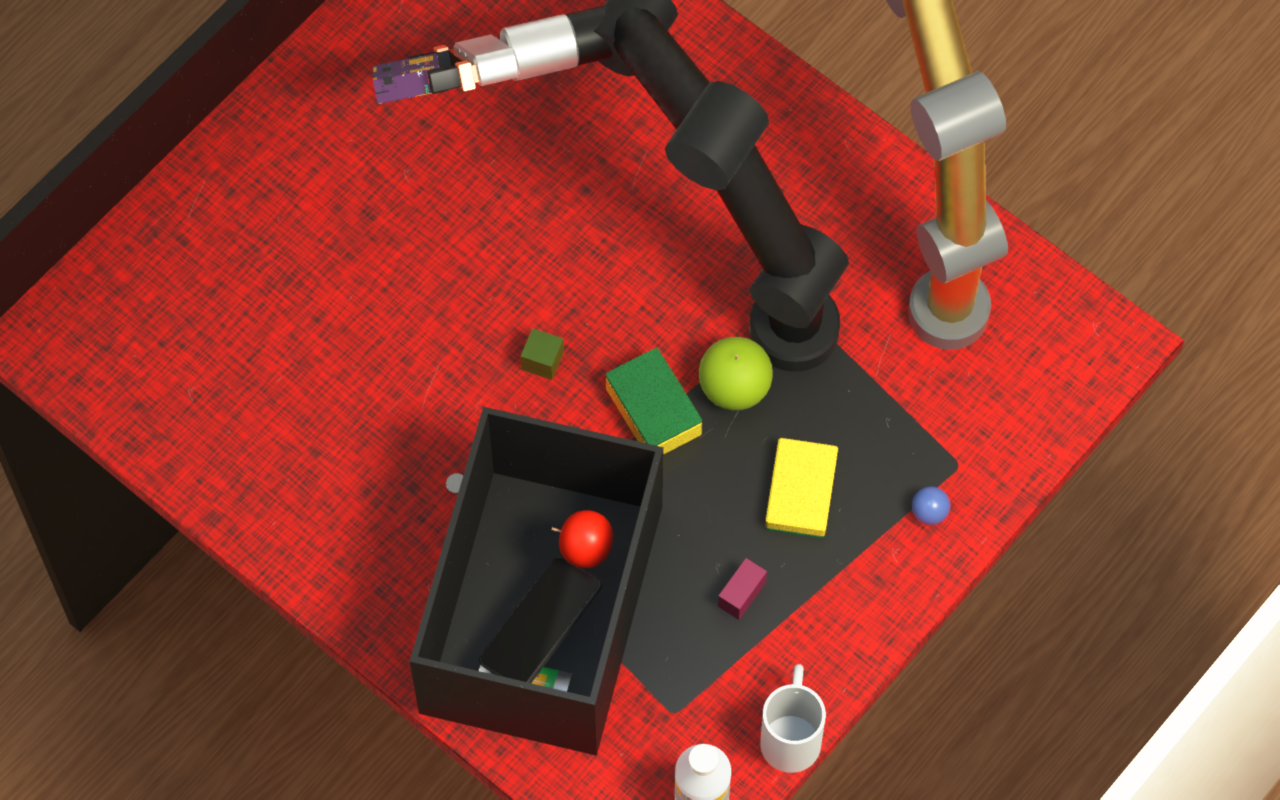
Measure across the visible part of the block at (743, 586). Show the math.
True size ≈ 6.1 cm
Edge pixels: (726, 611), (758, 566)
Size in pixels = √((758 − 726)² + (611 − 566)²) = 55 px
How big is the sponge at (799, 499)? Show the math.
True size ≈ 10.8 cm
Edge pixels: (794, 533), (808, 442)
Size in pixels = √((808 − 794)² + (533 − 442)²) = 92 px
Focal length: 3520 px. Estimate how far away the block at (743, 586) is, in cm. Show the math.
Depth = focal length × true size ÷ size in pixels = 3520 × 6.1 ÷ 55 = 390.4 cm
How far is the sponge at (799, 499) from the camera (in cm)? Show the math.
Depth = focal length × true size ÷ size in pixels = 3520 × 10.8 ÷ 92 = 413.2 cm
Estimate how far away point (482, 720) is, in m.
3.81
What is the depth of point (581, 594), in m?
3.81
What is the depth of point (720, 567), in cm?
390.9
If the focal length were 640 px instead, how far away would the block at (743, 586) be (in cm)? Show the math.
Depth = focal length × true size ÷ size in pixels = 640 × 6.1 ÷ 55 = 71.0 cm
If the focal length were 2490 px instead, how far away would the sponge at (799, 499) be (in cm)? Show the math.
Depth = focal length × true size ÷ size in pixels = 2490 × 10.8 ÷ 92 = 292.3 cm
